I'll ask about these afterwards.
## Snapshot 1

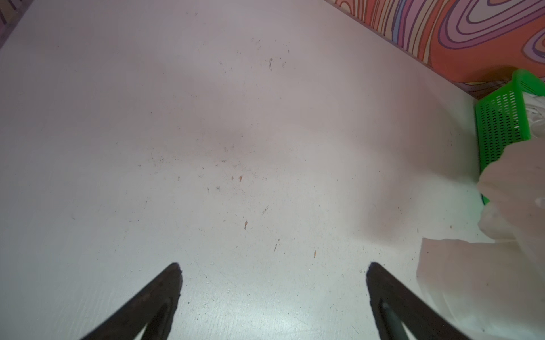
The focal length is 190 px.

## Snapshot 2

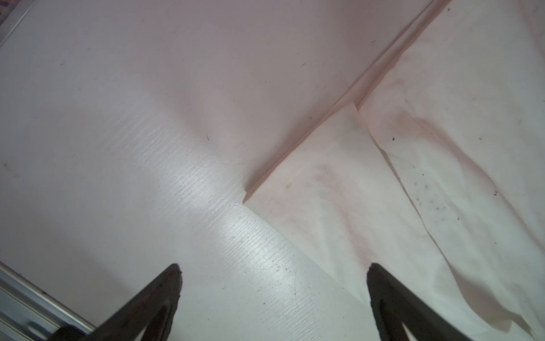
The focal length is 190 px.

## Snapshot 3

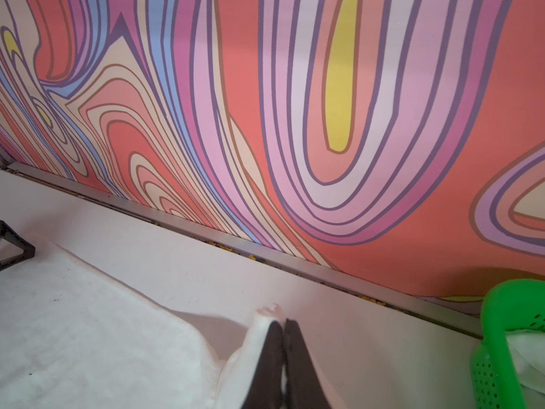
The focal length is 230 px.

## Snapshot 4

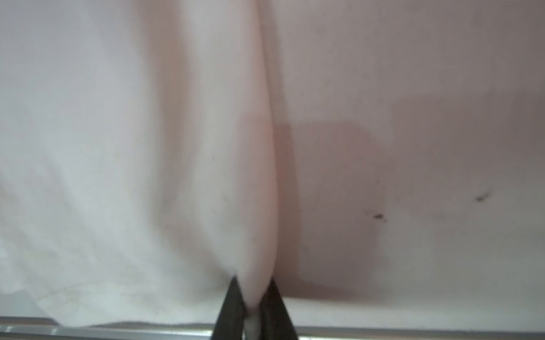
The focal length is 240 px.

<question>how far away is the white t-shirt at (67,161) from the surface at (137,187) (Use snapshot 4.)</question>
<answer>Approx. 2.3 centimeters.</answer>
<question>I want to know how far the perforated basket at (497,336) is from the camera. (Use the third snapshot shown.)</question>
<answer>Approx. 18.6 centimeters.</answer>
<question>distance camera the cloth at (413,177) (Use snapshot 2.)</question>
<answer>Approx. 17.0 centimeters.</answer>
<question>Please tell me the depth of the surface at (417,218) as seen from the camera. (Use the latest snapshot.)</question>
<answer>Approx. 7.5 centimeters.</answer>
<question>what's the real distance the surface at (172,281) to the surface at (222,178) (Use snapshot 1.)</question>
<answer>Approx. 19.5 centimeters.</answer>
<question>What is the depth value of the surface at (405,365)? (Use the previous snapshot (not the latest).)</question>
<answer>Approx. 25.5 centimeters.</answer>
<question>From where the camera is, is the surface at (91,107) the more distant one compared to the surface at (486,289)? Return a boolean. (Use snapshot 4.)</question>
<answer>False</answer>
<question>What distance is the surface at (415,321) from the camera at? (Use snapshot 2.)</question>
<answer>Approx. 6.4 centimeters.</answer>
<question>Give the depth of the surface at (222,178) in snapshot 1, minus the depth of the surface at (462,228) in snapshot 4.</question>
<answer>20.2 centimeters.</answer>
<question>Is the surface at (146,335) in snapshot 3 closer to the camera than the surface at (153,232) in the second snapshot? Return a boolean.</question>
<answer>False</answer>
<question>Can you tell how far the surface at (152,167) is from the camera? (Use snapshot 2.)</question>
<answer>Approx. 15.3 centimeters.</answer>
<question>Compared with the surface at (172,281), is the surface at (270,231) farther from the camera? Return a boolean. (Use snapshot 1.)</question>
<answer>True</answer>
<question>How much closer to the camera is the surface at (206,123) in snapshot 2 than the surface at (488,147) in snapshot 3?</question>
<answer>3.1 centimeters.</answer>
